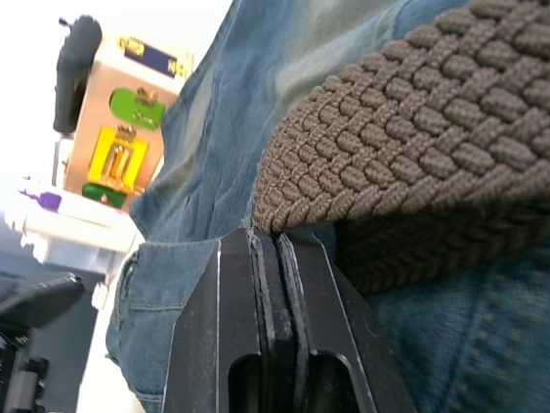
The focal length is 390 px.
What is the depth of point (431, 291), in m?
0.083
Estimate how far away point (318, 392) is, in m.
0.060
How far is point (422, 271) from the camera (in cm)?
8.3
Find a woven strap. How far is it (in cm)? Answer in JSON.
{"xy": [432, 137], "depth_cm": 6.1}
